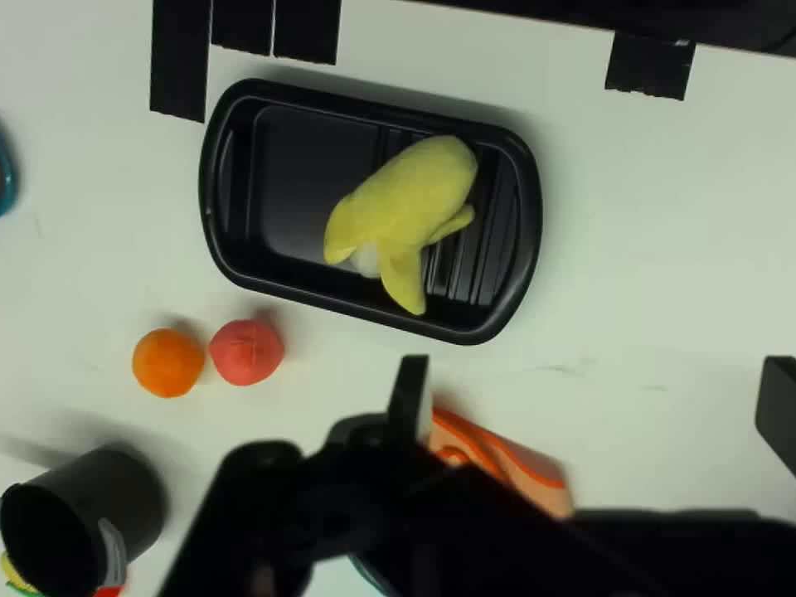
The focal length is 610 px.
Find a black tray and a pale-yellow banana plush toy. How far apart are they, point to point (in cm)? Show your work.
Black tray: pixel (298, 142), depth ≈ 45.0 cm
Pale-yellow banana plush toy: pixel (405, 208), depth ≈ 37.9 cm
Gap across the image ≈ 10.5 cm
Depth gap = 45.0 - 37.9 = 7.1 cm
Distance = √(gap across the image² + depth gap²) = √(10.5² + 7.1²) = 12.7 cm
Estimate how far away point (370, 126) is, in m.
0.432
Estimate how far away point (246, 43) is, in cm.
44.1
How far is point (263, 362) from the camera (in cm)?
46.9
